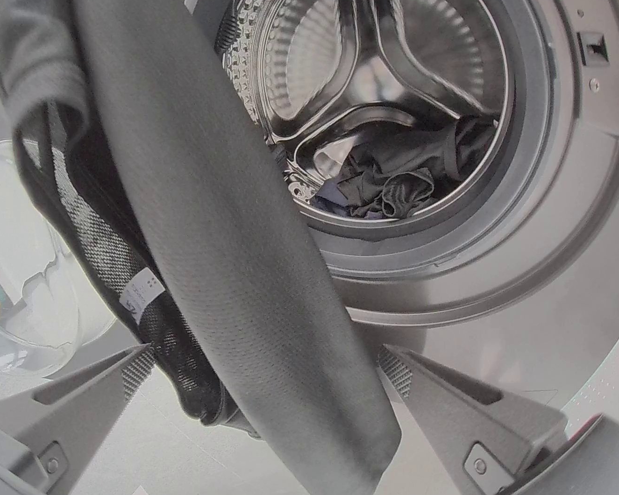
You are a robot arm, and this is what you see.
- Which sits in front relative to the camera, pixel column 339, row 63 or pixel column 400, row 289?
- pixel column 400, row 289
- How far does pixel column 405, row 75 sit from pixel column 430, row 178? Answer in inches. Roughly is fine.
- 8 inches
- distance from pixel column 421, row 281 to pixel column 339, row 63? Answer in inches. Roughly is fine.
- 14 inches
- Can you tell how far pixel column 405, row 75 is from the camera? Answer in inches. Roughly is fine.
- 13 inches
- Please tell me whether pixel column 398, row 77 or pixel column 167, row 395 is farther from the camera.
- pixel column 167, row 395
